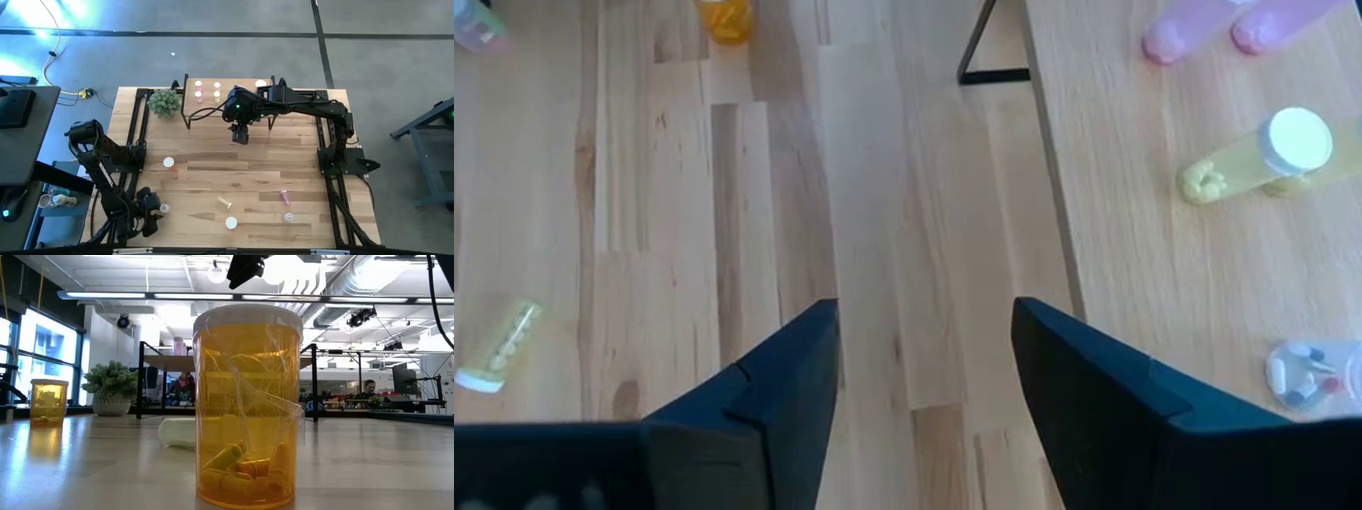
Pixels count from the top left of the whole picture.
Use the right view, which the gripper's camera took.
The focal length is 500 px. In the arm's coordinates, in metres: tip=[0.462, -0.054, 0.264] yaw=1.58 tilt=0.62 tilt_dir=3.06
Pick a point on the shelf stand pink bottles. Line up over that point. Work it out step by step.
Shelf stand pink bottles: pixel (1195, 7)
Going straight down, the gripper lands at: (878, 352)
Error right in the image ≈ 0.137 m
Error up in the image ≈ 0.151 m
Image right, in the arm's axes = (cos(yaw), sin(yaw)) = (cos(1.58), sin(1.58)) = (-0.009, 1.000)
Image up, in the arm's axes = (-sin(yaw), cos(yaw)) = (-1.000, -0.009)
Move = error right * image right + error up * image up = 0.137 * (-0.009, 1.000) + 0.151 * (-1.000, -0.009) = (-0.152, 0.136) m
Target = tip + move = (0.462, -0.054) + (-0.152, 0.136) = (0.310, 0.082) m
Length of the move = sqrt((-0.152)^2 + 0.136^2) = 0.204 m
Lined up before the move (within 0.02 m)? 0.204 >= 0.02, so no
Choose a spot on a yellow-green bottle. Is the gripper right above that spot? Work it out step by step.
Yellow-green bottle: pixel (1255, 154)
Going straight down, the gripper lands at: (878, 352)
Error right in the image ≈ 0.145 m
Error up in the image ≈ 0.074 m
Image right, in the arm's axes = (cos(yaw), sin(yaw)) = (cos(1.58), sin(1.58)) = (-0.009, 1.000)
Image up, in the arm's axes = (-sin(yaw), cos(yaw)) = (-1.000, -0.009)
Move = error right * image right + error up * image up = 0.145 * (-0.009, 1.000) + 0.074 * (-1.000, -0.009) = (-0.075, 0.144) m
Target = tip + move = (0.462, -0.054) + (-0.075, 0.144) = (0.387, 0.090) m
Length of the move = sqrt((-0.075)^2 + 0.144^2) = 0.162 m
Lined up (within 0.02 m)? 0.162 >= 0.02, so no
